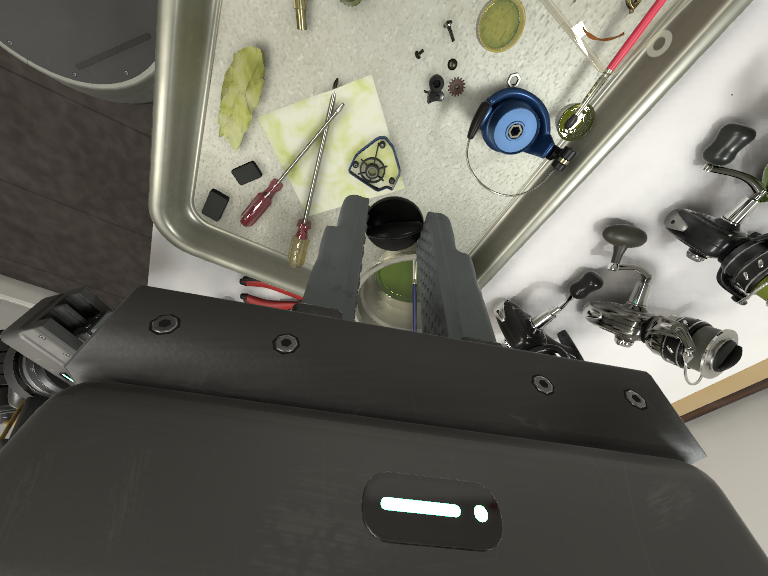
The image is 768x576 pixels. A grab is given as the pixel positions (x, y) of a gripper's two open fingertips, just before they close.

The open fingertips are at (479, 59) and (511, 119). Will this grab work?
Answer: No

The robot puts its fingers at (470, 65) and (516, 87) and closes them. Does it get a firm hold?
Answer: No

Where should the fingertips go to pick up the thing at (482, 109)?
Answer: [[453, 106], [487, 127]]

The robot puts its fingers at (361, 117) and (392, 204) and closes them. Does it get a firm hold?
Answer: Yes

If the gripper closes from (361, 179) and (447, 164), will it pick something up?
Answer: No

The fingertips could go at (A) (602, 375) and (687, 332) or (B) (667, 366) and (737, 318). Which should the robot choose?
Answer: B

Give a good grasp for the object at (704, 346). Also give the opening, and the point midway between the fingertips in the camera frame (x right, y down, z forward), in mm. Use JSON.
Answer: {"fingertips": [[669, 368], [687, 313]], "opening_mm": 83, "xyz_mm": [277, 52, 312]}

